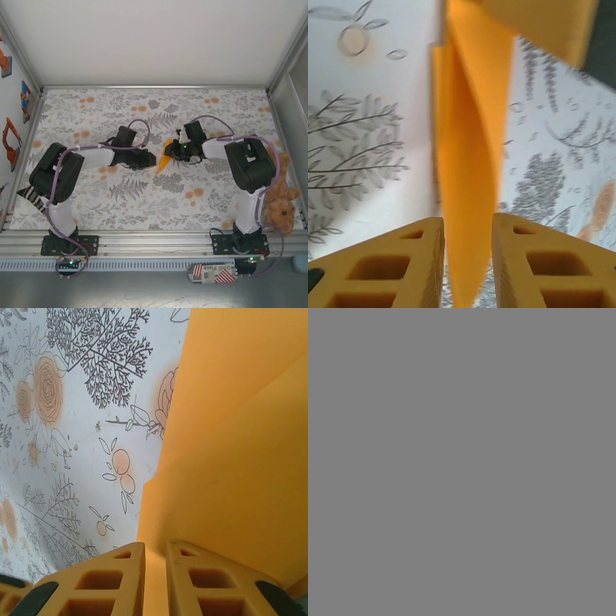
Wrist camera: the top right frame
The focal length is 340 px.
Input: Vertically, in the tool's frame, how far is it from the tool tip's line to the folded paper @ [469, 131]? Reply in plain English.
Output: 8 mm up.
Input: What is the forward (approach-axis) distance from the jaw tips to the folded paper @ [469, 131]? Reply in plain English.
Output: Roughly 41 mm ahead of the tips.
